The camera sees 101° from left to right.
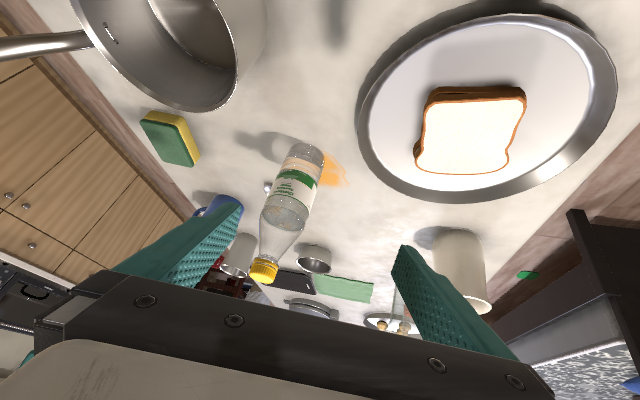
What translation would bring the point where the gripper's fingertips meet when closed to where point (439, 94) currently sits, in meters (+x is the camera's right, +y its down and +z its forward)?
(0.135, -0.146, 0.115)

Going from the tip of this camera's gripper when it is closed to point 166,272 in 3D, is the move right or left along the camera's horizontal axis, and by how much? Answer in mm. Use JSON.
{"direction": "left", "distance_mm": 51}

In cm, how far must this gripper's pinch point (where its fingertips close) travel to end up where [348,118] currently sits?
23.8

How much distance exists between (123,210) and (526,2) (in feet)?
7.46

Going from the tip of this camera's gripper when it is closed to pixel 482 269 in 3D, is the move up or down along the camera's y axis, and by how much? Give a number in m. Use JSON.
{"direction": "down", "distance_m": 0.093}

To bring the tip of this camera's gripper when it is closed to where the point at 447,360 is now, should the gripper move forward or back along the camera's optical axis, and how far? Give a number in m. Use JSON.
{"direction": "back", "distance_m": 0.115}

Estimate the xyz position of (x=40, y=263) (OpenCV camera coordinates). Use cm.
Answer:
(-151.2, 34.4, 144.6)

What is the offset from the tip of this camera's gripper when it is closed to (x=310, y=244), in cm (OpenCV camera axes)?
(-2.4, 8.9, 51.9)

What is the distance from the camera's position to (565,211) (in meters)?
1.41

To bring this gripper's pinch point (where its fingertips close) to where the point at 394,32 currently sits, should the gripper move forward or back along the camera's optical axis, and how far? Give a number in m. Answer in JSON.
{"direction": "forward", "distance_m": 0.093}

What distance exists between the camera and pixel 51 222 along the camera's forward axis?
4.835 ft

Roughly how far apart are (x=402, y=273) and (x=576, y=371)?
218.1 centimetres

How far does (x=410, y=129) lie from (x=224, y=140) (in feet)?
1.01

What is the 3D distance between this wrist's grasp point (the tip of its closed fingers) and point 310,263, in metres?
0.58

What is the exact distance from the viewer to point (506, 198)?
419mm

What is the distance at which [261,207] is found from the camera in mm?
613

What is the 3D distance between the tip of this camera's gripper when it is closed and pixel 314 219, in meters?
0.42

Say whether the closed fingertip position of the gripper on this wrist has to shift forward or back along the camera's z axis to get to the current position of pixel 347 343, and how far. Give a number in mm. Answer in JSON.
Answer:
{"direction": "back", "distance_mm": 119}

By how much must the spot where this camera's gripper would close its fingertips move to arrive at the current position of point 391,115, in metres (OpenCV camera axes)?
(0.094, -0.138, 0.165)

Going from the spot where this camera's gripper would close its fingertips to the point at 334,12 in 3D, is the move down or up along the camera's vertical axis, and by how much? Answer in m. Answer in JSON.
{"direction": "up", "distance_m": 0.221}
